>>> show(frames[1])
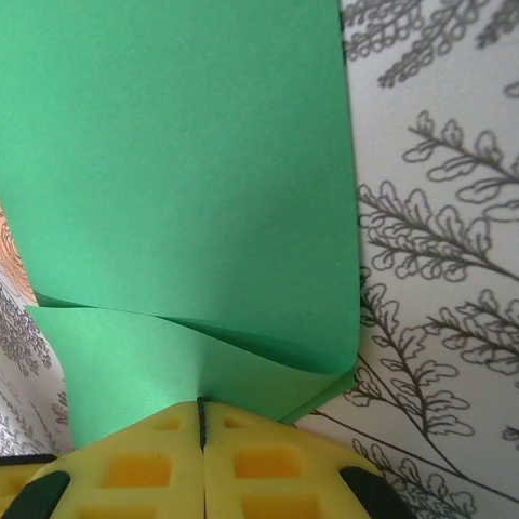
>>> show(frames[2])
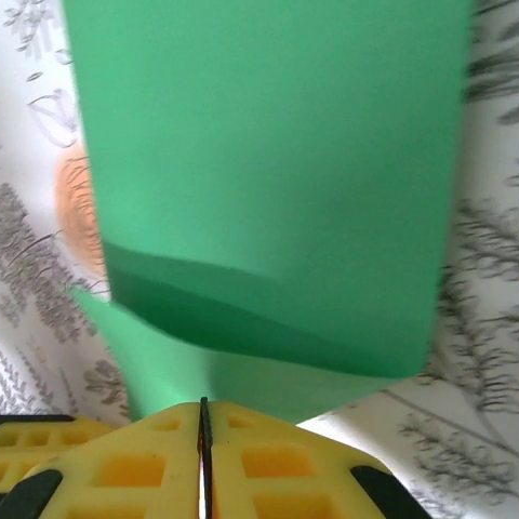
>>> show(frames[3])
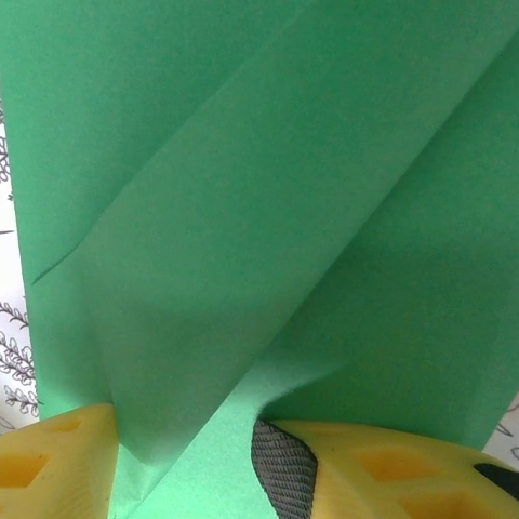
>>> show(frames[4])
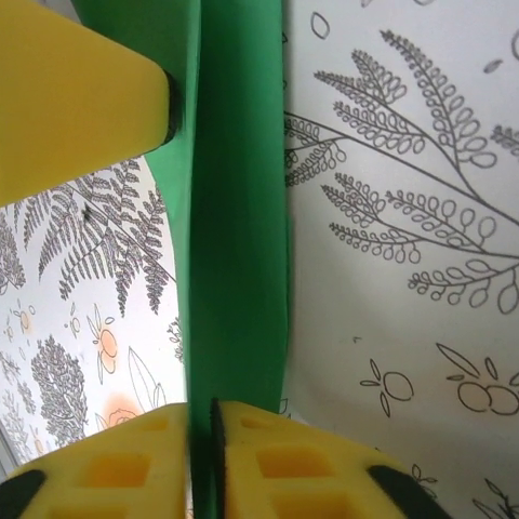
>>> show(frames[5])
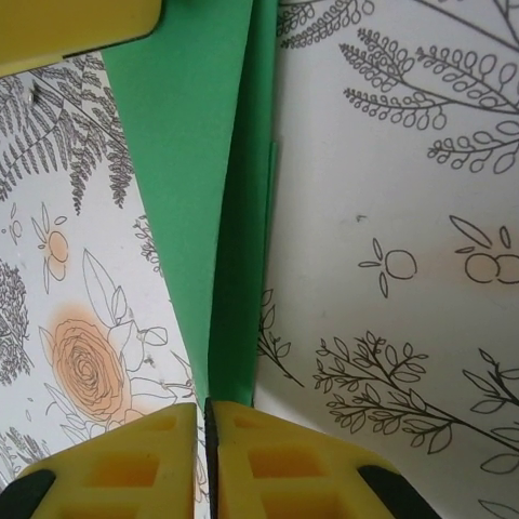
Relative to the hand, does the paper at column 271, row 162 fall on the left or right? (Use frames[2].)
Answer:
Right.
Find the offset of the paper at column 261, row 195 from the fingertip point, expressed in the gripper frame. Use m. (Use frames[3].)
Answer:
0.009 m right; 0.053 m up; 0.005 m back.
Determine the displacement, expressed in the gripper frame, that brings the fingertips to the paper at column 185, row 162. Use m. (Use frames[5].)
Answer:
0.004 m left; 0.051 m up; 0.028 m forward.
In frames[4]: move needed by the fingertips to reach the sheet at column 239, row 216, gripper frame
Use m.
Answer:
0.008 m right; 0.040 m up; 0.020 m forward.
